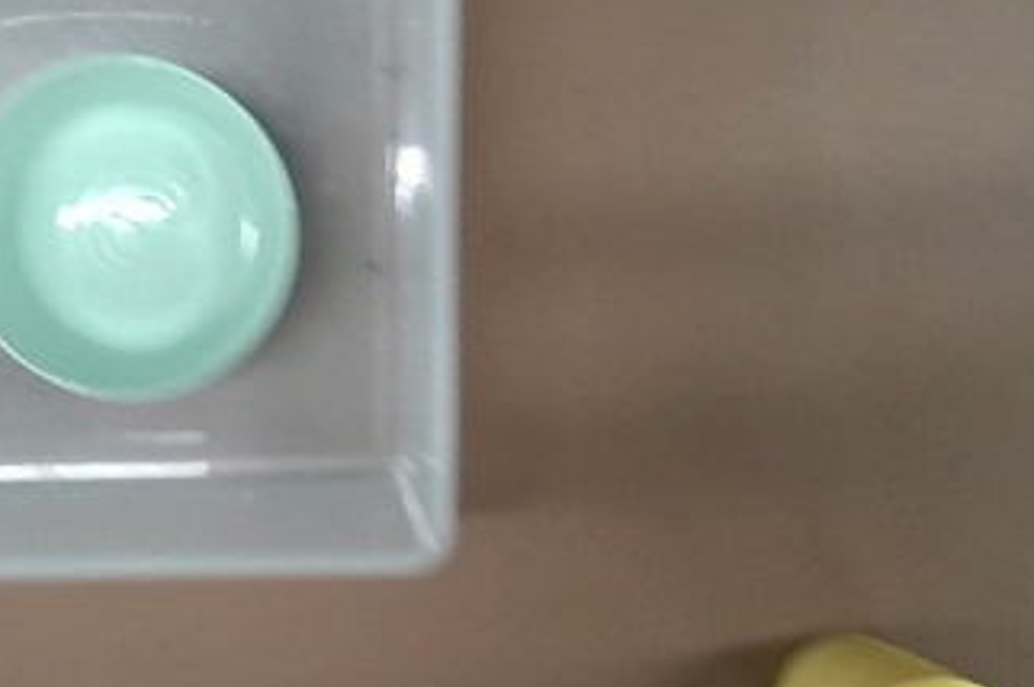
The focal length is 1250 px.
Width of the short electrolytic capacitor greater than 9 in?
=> I don't see a short electrolytic capacitor.
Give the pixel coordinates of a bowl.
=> x=133, y=229
